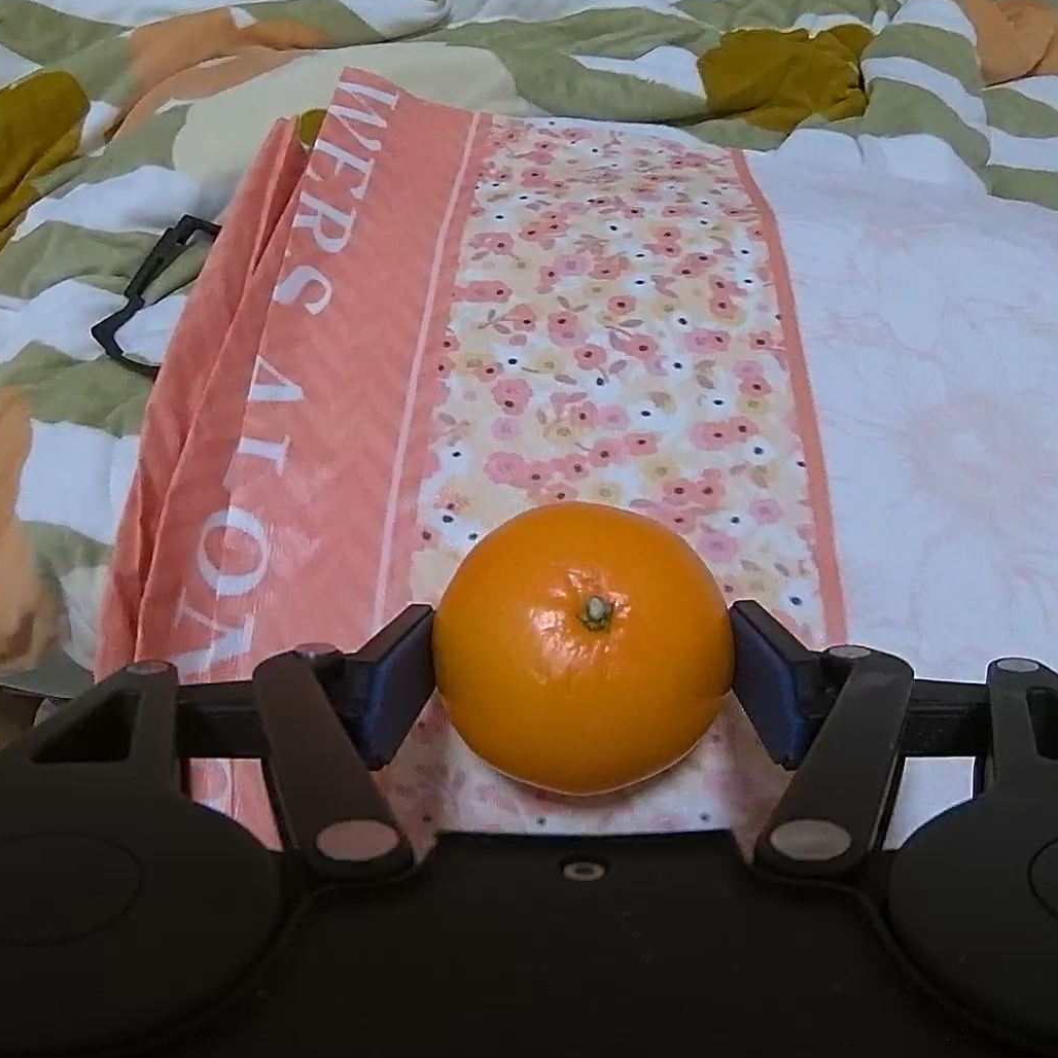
**Question:** Give your best guess for how wide the large orange is. (in cm) Digits only.
**Answer:** 5.5

**Question:** closest to cam between the floral pink cloth and the large orange?
**Answer:** large orange

**Question:** How far apart are the floral pink cloth at (613, 347) and the large orange at (583, 645) in real space, point to point? (in cm) Digits only.
**Answer:** 11.9

